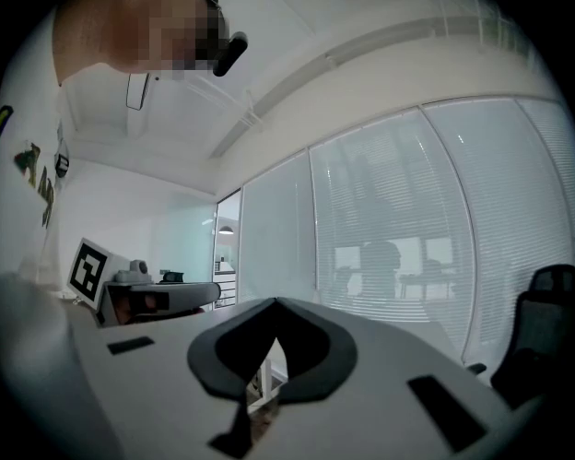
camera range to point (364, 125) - 95 centimetres
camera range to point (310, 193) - 121 centimetres
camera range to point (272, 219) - 147 centimetres
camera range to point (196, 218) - 219 centimetres
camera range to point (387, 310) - 71 centimetres
